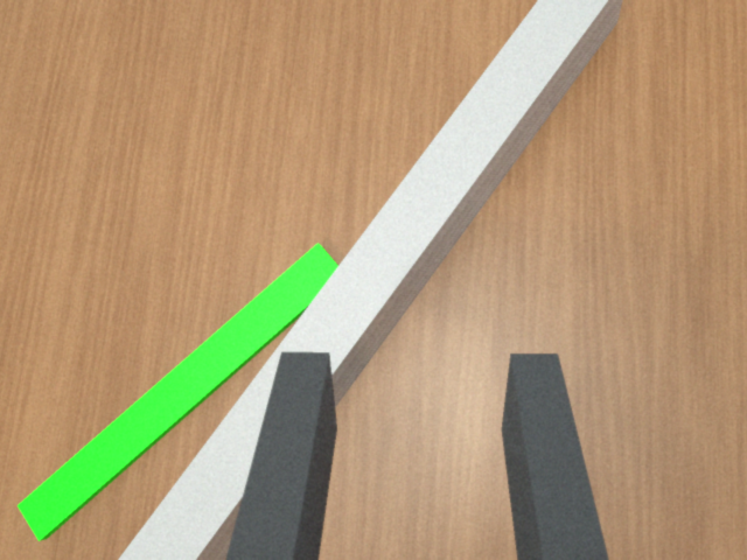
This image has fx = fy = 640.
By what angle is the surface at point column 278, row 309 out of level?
0 deg.
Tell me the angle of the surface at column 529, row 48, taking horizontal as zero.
0 deg.
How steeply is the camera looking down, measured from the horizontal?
72 deg.
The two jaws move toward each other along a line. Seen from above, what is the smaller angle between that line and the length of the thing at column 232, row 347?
41 deg.
